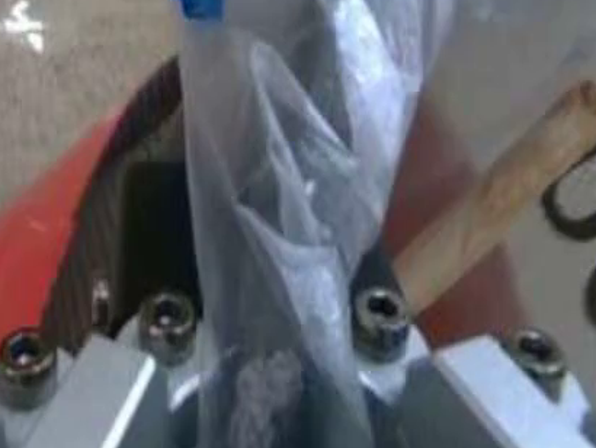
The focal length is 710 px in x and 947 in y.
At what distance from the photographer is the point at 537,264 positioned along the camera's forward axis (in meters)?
0.24

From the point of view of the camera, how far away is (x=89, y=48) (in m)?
0.50

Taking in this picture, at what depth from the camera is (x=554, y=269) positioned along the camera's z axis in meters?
0.24

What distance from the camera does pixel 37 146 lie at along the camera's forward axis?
458 millimetres

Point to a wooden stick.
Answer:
[518, 172]
